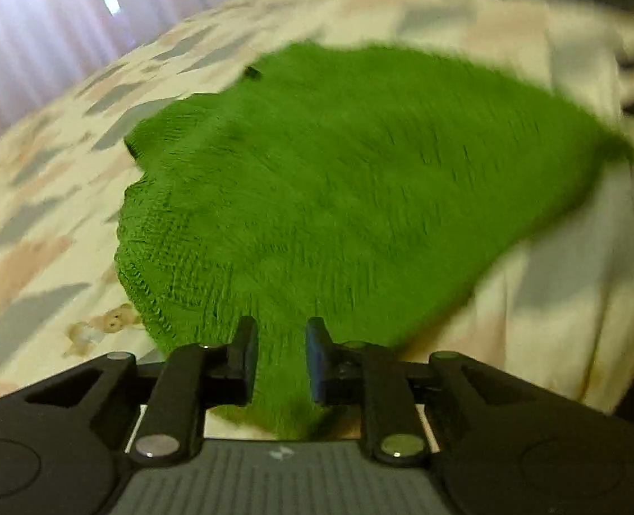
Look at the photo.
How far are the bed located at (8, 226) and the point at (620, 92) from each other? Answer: approximately 0.74 m
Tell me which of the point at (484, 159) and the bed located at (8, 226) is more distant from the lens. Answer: the bed located at (8, 226)
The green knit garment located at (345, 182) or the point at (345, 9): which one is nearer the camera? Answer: the green knit garment located at (345, 182)
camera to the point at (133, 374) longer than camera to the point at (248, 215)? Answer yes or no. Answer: no
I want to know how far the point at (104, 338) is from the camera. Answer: approximately 0.26 m
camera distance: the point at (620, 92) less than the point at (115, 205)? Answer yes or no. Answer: yes
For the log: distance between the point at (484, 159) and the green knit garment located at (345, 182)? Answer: approximately 0.10 m
